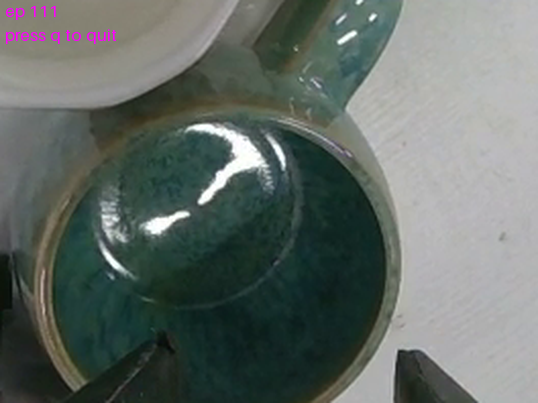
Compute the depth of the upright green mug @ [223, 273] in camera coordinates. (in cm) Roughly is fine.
Roughly 28 cm
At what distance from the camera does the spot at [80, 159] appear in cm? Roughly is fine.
Roughly 19 cm
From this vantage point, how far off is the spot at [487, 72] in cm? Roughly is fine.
Roughly 29 cm
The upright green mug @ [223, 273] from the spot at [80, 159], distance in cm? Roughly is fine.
Roughly 10 cm
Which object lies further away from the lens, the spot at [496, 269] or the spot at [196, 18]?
The spot at [496, 269]
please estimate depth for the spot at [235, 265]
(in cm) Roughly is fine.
Roughly 28 cm
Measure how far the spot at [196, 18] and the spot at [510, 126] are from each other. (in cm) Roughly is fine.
Roughly 17 cm
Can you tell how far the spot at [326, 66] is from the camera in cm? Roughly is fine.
Roughly 20 cm
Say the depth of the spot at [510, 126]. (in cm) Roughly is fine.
Roughly 29 cm
